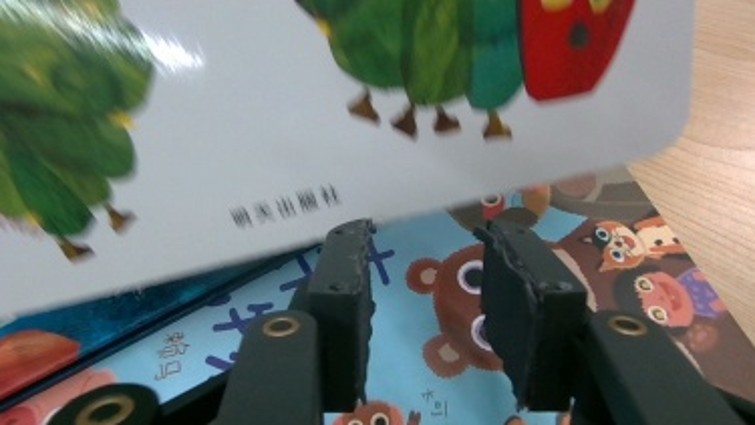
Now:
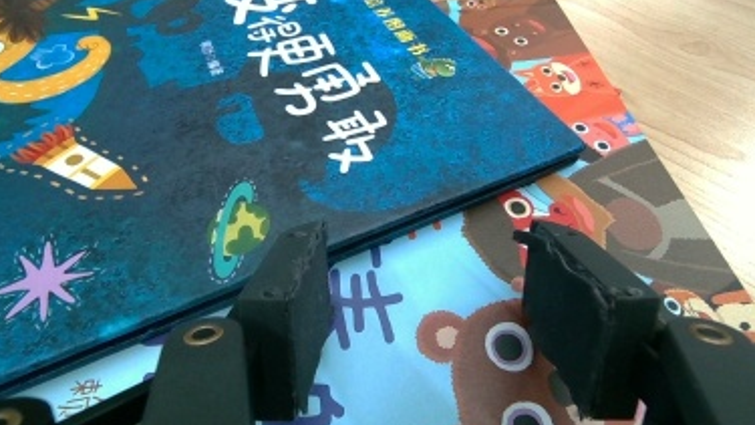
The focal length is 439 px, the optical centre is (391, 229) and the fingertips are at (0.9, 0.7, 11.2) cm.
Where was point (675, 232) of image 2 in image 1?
[606, 179]
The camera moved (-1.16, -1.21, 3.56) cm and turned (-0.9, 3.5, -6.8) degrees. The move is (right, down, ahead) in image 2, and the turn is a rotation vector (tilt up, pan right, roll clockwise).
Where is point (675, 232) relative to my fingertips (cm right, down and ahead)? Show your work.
Match in image 1: (606, 179)
Lens distortion: small
Without the rotation = (606, 179) rotated by (0.9, -3.5, 6.8) degrees = (579, 197)
Disparity in x = 579 - 675 = -96 px
Pixels from centre = 579 - 391 = 188 px
Depth = (focal length * move right - pixels from centre * move ahead) / disparity = (439 * (-1.16) - 188 * 3.56) / (-96) = (-509.24 - 669.28) / (-96) = -1178.52 / (-96) = 12.3 cm
Right of the camera = (x - centre x) * depth / focal length = (675 - 391) * 12.3 / 439 = 8.0 cm
Down from the camera = (y - centre y) * depth / focal length = (232 - 229) * 12.3 / 439 = 0.1 cm
Offset = (right, down, depth) - fingertips = (8.0, 0.1, 12.3) - (0.9, 0.7, 11.2) = (7.1, -0.6, 1.1) cm
Is that point where the fingertips would close? no
